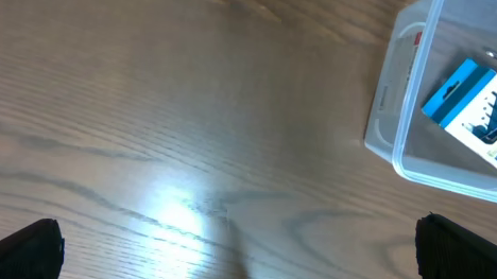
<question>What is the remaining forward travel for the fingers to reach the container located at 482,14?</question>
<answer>302 mm</answer>
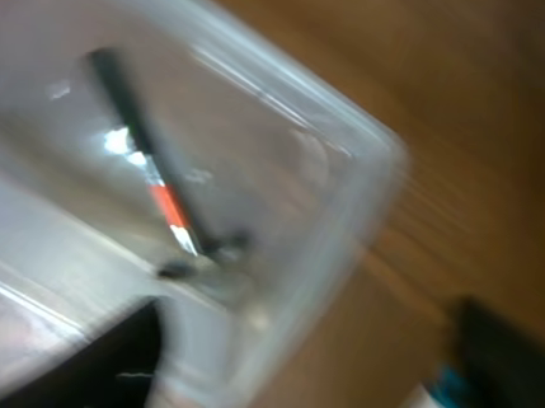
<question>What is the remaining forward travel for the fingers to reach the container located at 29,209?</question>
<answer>196 mm</answer>
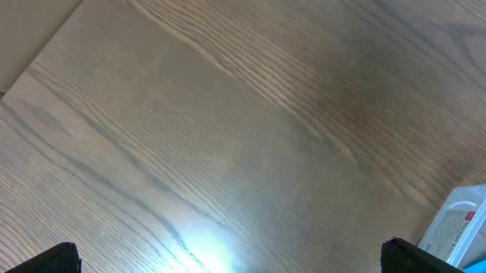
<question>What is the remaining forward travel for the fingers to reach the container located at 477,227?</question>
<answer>170 mm</answer>
